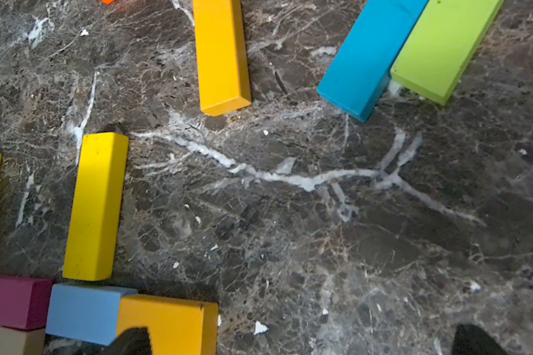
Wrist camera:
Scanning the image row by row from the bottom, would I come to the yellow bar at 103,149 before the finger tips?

No

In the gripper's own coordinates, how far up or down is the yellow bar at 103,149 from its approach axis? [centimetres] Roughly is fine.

Down by 3 centimetres

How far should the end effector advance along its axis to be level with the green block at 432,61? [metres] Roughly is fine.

Roughly 0.12 metres

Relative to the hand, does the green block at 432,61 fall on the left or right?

Right

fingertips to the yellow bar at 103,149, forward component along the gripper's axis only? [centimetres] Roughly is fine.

Roughly 16 centimetres

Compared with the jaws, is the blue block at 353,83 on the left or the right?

Right

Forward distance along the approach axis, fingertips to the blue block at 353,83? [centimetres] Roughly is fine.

Roughly 12 centimetres

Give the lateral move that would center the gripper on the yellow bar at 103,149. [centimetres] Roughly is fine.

Left by 13 centimetres

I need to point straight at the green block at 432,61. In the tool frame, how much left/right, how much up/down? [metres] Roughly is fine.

Right by 0.07 metres, up by 0.04 metres

